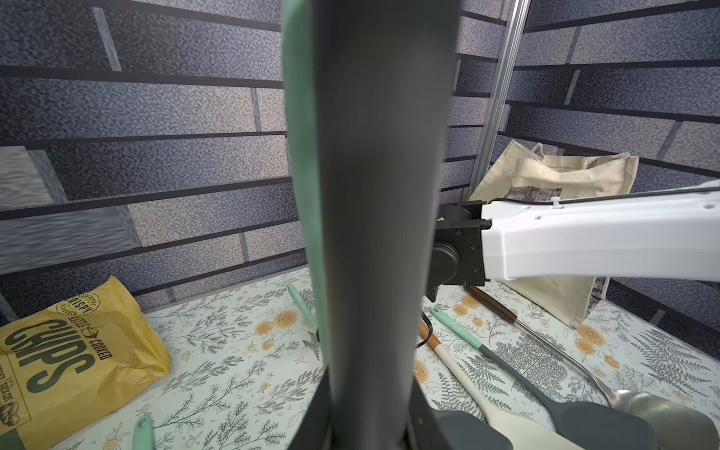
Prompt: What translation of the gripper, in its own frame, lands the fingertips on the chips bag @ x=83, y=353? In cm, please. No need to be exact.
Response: Go 36cm to the left, 20cm down and 16cm forward.

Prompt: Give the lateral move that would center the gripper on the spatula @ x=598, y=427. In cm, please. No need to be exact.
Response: Close to 31cm to the right.

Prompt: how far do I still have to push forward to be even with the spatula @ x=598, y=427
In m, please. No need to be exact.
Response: 0.12m along the approach axis.

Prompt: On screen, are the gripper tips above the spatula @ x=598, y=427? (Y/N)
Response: Y.

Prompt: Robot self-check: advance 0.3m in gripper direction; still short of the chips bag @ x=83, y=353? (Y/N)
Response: N.

